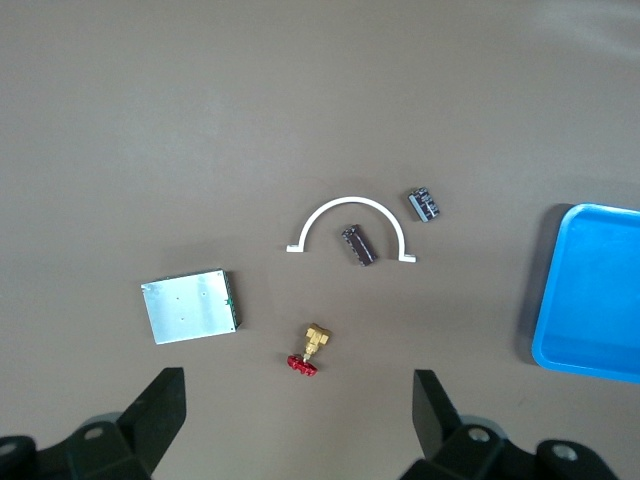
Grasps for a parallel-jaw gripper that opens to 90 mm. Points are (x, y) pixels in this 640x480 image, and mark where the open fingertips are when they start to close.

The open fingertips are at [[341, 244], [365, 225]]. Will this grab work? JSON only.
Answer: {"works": true}

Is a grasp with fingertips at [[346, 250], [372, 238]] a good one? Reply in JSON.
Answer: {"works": true}

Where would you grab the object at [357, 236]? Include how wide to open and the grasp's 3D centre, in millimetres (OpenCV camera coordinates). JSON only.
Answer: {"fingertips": [[346, 252], [371, 236]], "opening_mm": 46, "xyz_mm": [56, 0, 608]}

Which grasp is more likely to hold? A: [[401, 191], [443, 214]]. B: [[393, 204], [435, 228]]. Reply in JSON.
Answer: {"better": "A", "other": "slips"}

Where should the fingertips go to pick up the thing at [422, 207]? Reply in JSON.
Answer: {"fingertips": [[408, 213], [435, 195]]}

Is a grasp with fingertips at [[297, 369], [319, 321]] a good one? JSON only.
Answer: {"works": true}

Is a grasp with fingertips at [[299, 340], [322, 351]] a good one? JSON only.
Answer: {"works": true}

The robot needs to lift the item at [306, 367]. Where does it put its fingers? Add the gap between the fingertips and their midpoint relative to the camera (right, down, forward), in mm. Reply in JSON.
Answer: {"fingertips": [[299, 342], [322, 351]], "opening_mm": 40, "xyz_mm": [-20, 166, 629]}

